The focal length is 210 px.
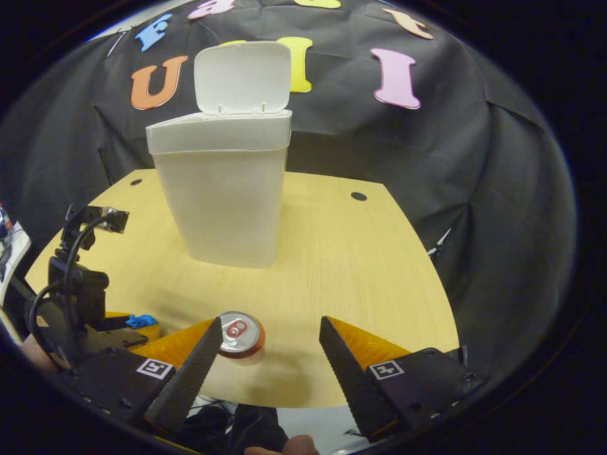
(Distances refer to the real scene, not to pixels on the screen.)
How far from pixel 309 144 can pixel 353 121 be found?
0.620 feet

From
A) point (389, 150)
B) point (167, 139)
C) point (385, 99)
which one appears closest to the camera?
point (167, 139)

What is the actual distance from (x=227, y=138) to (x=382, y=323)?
0.39 meters

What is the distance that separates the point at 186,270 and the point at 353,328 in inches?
13.23

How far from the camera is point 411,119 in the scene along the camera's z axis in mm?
527

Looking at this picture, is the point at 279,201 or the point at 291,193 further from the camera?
the point at 291,193

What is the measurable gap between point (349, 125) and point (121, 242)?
79.6cm

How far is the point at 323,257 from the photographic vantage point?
1.344 ft

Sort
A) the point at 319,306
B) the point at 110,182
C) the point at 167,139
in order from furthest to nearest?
the point at 110,182 → the point at 319,306 → the point at 167,139

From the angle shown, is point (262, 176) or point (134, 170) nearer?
point (262, 176)

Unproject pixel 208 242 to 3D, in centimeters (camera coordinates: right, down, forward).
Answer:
(-16.3, 2.9, 32.1)

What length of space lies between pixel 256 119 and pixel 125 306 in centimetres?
40.8

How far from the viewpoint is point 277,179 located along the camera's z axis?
10.37 inches

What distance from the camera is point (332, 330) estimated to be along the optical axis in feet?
0.41

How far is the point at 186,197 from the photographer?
255 millimetres

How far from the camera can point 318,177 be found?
72.6 cm

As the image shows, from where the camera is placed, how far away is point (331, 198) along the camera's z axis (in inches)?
24.01

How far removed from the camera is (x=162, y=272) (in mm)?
314

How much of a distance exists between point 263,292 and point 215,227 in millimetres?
149

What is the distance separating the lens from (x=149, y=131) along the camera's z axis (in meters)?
0.18

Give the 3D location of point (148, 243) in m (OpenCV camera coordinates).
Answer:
(-0.355, 0.040, 0.362)

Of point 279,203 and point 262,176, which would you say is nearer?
point 262,176

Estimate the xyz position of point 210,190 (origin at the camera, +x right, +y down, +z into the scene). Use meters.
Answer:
(-0.126, -0.059, 0.250)
